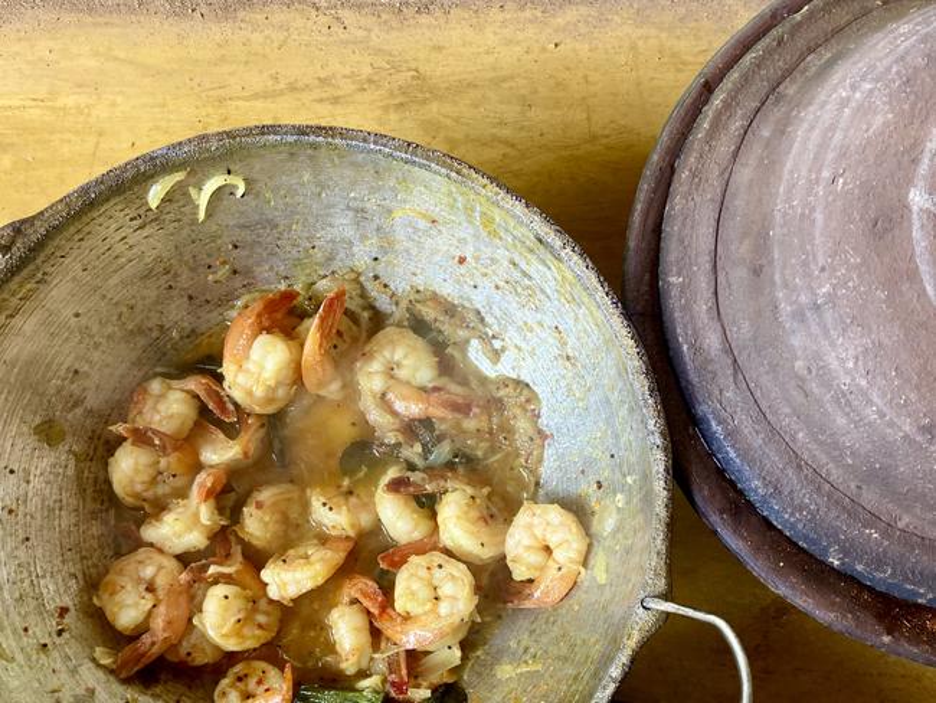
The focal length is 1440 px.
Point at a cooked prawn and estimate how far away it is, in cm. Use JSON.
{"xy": [419, 599], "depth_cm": 58.9}
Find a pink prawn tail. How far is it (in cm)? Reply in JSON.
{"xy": [159, 631], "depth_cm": 60.1}
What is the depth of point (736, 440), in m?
0.534
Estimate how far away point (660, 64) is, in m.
0.679
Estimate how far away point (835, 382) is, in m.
0.496
